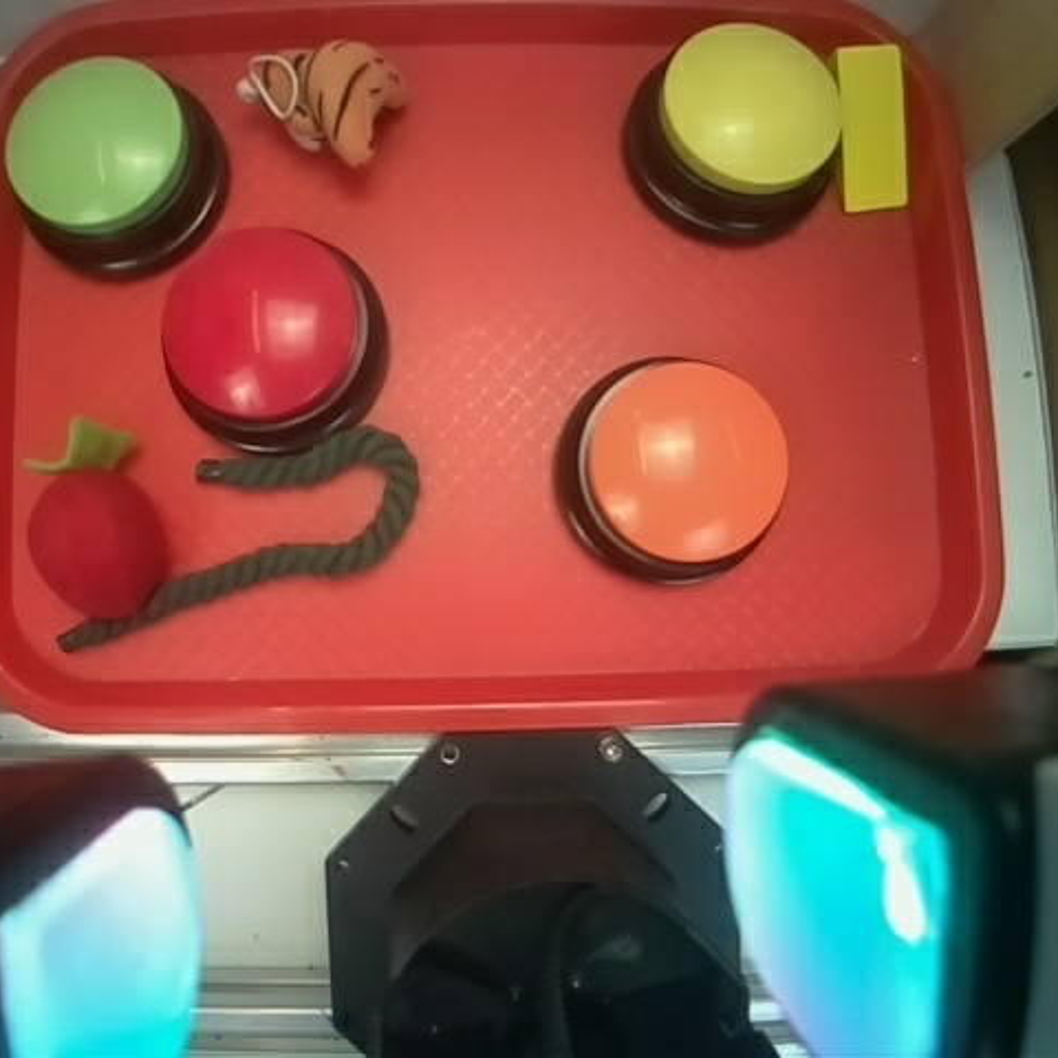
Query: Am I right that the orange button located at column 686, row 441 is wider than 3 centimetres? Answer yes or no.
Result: Yes.
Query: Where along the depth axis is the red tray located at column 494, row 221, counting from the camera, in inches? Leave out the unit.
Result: 11.4
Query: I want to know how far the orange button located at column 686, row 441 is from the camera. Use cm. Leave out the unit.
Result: 25.3
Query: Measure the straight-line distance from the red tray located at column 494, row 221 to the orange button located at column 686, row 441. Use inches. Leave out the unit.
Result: 4.7
